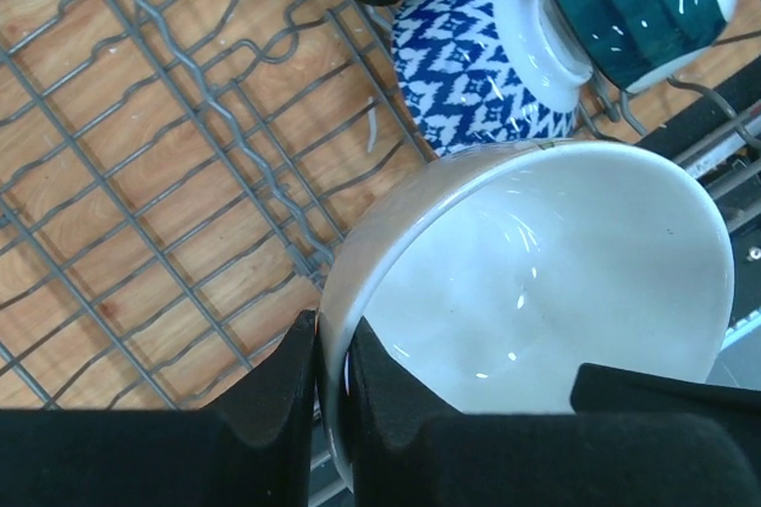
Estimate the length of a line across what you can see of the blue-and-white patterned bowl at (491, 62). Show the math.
Physical span ~ 8.4 cm
Edge pixels: (397, 74), (577, 46)
Span in the image = sqrt((577 - 397)**2 + (74 - 46)**2) = 182 px
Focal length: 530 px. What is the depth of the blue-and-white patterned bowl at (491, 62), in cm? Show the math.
Depth = focal length * physical span / span in the image = 530 * 8.4 / 182 = 24.5 cm
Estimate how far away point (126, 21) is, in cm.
30.4
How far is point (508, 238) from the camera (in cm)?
17.2
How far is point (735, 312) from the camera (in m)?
0.366
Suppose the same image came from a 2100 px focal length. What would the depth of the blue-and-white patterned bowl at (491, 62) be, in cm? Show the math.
Depth = focal length * physical span / span in the image = 2100 * 8.4 / 182 = 96.9 cm
